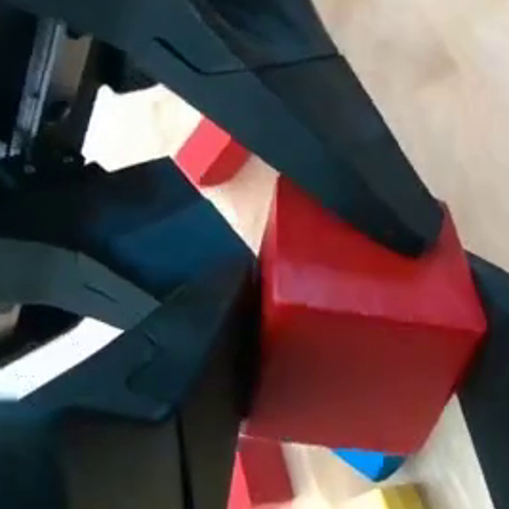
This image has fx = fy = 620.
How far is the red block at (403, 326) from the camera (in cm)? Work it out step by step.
Actual size ≈ 3.1 cm
Opposite edges: (262, 306), (481, 338)
Apparent size = √((481 - 262)² + (338 - 306)²) = 221 px
Depth = focal length · actual size / apparent size = 620 · 3.1 / 221 = 8.7 cm
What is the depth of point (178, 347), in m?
0.069
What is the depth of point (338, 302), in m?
0.081
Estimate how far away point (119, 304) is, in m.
0.116
